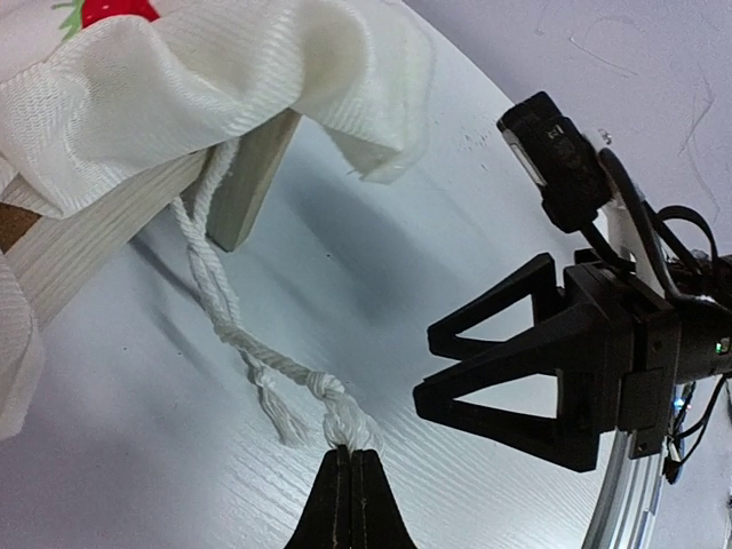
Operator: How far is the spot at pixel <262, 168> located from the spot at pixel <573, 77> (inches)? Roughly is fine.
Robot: 18 inches.
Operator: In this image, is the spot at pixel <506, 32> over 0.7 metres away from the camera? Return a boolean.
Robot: False
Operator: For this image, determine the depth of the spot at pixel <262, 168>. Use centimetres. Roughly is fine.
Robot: 14 centimetres.
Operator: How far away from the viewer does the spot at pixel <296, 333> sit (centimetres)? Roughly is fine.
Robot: 20 centimetres.
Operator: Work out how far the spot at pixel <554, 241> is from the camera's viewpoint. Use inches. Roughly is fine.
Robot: 14 inches.
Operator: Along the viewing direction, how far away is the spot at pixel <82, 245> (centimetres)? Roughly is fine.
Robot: 8 centimetres.
